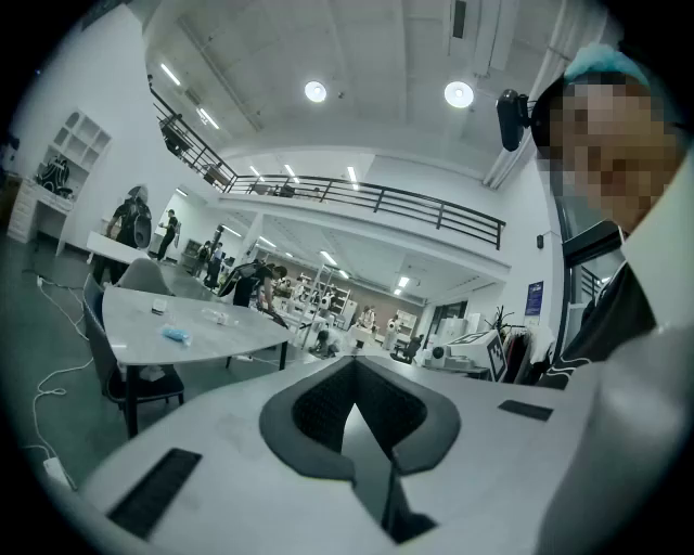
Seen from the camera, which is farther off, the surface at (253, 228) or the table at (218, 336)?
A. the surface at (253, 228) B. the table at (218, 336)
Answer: A. the surface at (253, 228)
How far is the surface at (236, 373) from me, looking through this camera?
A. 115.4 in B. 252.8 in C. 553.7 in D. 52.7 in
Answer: D. 52.7 in
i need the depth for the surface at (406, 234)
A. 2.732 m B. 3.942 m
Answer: A. 2.732 m
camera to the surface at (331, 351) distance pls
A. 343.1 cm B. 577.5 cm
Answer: A. 343.1 cm
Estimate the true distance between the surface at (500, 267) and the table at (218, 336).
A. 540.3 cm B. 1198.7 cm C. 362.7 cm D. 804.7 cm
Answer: C. 362.7 cm
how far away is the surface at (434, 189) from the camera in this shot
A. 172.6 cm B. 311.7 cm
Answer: B. 311.7 cm
